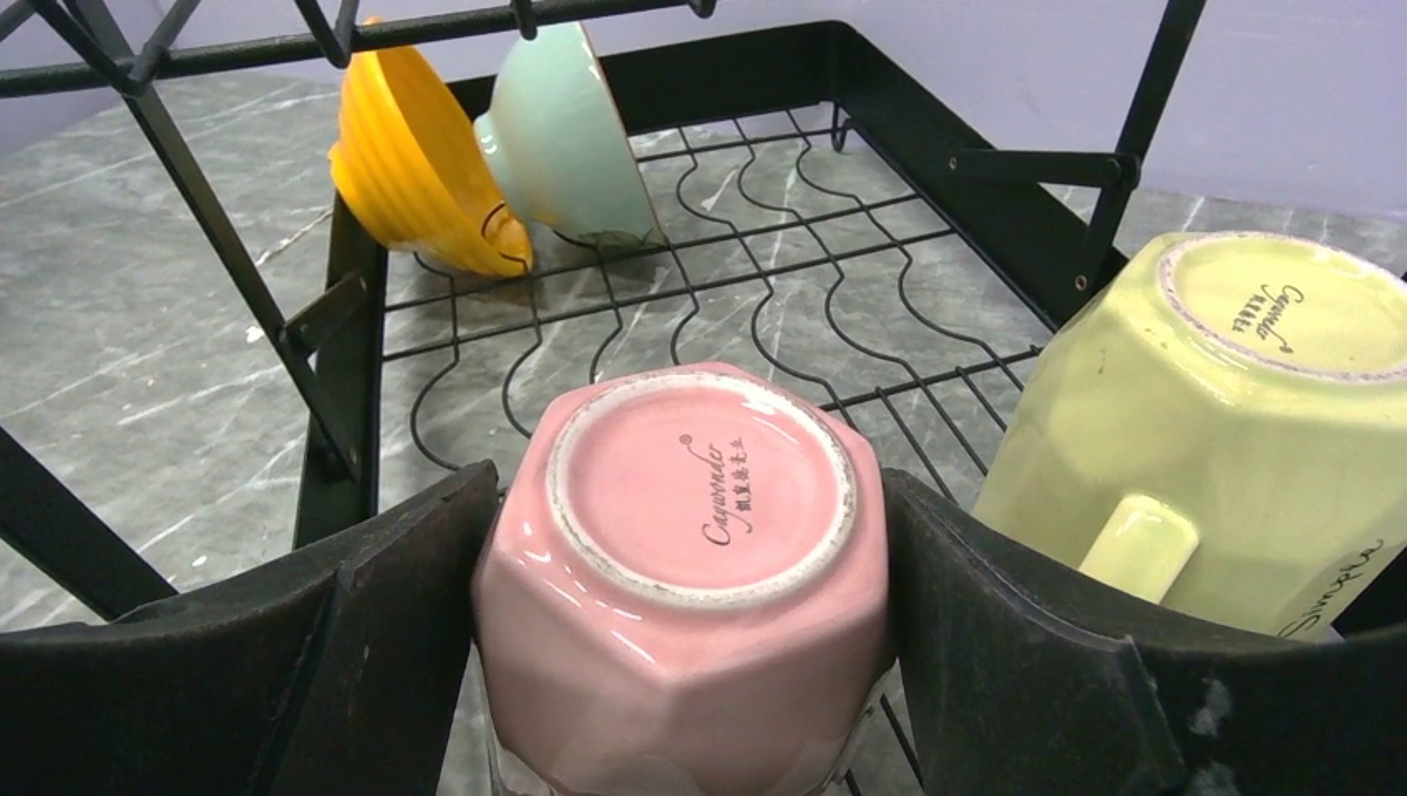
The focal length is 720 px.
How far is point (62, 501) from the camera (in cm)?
10.0
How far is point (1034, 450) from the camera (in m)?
0.170
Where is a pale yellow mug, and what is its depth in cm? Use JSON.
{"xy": [1193, 476], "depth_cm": 13.4}
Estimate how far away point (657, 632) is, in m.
0.095
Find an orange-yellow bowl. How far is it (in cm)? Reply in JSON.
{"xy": [417, 189], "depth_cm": 28.7}
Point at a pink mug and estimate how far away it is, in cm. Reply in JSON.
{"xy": [681, 576], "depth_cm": 9.9}
